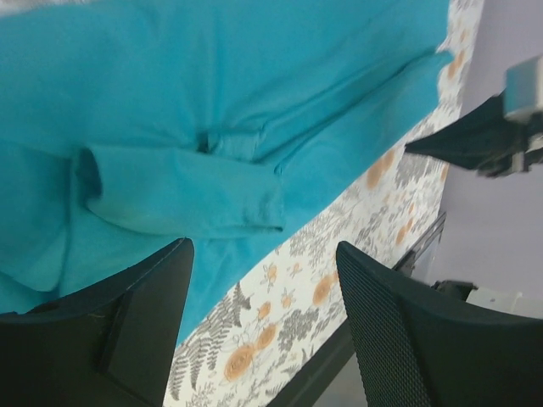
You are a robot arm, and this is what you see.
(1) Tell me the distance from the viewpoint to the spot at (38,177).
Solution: 14.8 cm.
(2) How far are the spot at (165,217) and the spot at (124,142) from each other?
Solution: They're about 4.6 cm apart.
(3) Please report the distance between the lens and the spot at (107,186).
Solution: Approximately 15.6 cm.
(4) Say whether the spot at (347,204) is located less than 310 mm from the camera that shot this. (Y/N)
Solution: N
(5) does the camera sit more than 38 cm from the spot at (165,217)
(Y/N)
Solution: N
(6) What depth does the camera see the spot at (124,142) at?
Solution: Roughly 17.7 cm.
